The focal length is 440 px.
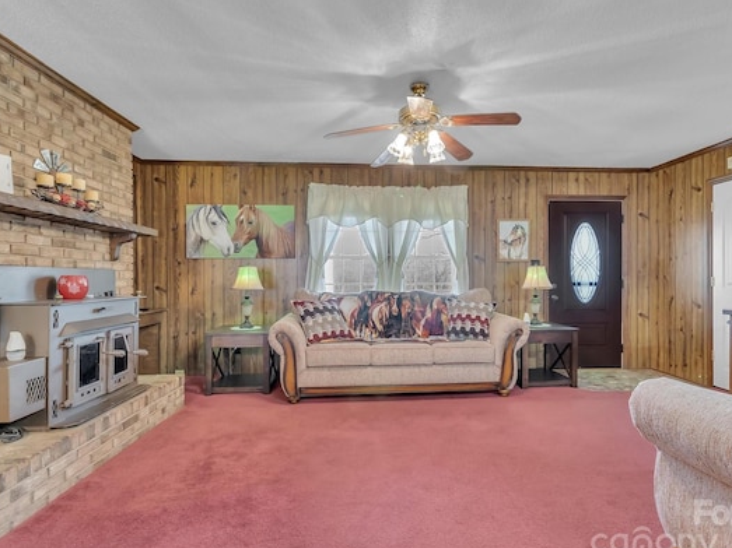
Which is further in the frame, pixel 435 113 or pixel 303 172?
pixel 303 172

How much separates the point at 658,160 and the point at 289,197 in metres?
4.05

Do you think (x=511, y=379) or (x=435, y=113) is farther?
(x=511, y=379)

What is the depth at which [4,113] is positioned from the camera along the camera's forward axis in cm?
259

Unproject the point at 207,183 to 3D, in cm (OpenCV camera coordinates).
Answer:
(-171, -98, 496)

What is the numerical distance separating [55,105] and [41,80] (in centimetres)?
16

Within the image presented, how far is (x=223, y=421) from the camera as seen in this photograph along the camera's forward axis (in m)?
3.32

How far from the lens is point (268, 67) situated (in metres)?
2.71

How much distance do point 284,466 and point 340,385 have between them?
1.38 m

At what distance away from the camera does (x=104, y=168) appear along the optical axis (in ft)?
11.5

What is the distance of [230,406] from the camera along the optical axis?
147 inches

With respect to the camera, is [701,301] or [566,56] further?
[701,301]

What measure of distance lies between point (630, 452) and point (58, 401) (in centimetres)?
327

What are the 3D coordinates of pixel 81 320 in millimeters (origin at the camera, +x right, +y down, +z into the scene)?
(-1666, 279, 2700)

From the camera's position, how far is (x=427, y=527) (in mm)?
1824

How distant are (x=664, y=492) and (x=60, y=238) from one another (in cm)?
354

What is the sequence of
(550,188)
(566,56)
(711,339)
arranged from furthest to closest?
(550,188)
(711,339)
(566,56)

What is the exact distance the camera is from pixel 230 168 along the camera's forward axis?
4954 mm

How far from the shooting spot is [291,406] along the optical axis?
147 inches

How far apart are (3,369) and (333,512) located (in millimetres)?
1712

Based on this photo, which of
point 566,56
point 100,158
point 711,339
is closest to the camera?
point 566,56

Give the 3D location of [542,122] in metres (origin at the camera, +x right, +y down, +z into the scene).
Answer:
(1.44, -1.24, 3.56)

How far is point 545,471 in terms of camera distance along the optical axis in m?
2.33
